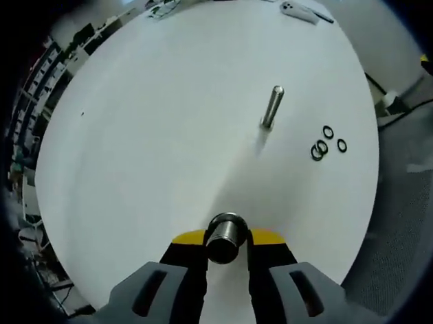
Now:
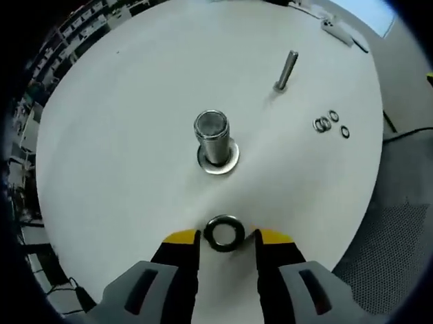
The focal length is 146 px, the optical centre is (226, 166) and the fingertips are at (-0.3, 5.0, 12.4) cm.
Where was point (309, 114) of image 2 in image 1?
[304, 143]
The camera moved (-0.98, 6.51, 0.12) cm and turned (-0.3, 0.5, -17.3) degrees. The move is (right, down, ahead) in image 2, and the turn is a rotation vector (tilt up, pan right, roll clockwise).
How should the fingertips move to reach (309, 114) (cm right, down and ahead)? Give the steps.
Match in image 1: (304, 143)
Lens distortion: too large to triangulate
Depth ≈ 15.1 cm
Right of the camera ≈ 10.3 cm
Down from the camera ≈ -6.3 cm
From the fingertips = (right, down, depth) - fingertips = (10.3, -6.3, 15.1) - (-0.3, 5.0, 12.4) = (10.6, -11.3, 2.7) cm
Between the fingers? no
